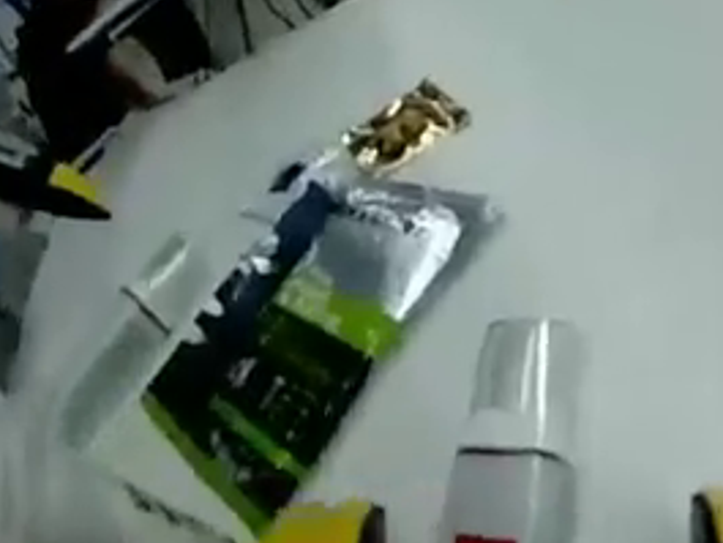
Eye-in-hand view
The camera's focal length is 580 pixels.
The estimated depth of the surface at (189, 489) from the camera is 21.2 centimetres.
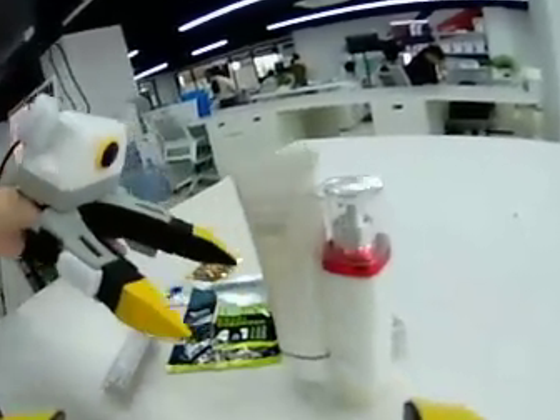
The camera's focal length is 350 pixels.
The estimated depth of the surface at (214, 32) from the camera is 522.0 centimetres.
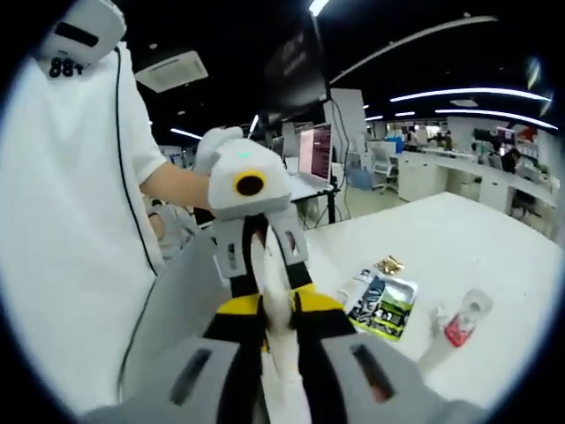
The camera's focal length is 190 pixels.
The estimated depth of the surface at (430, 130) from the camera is 349.8 centimetres.
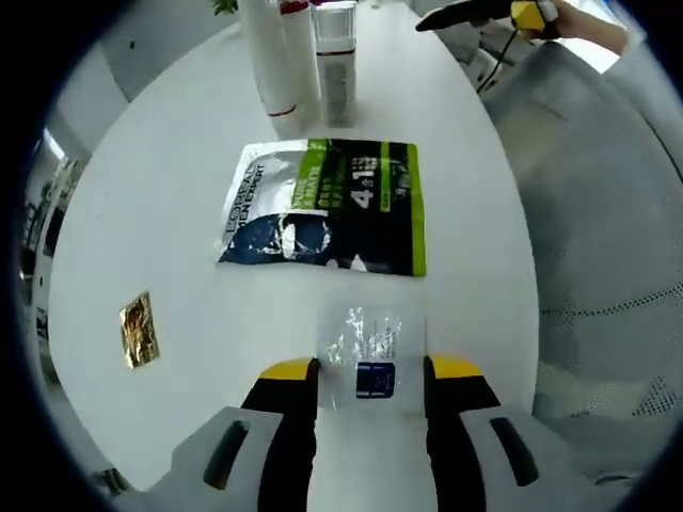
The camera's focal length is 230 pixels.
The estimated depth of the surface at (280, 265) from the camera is 14.6 centimetres.
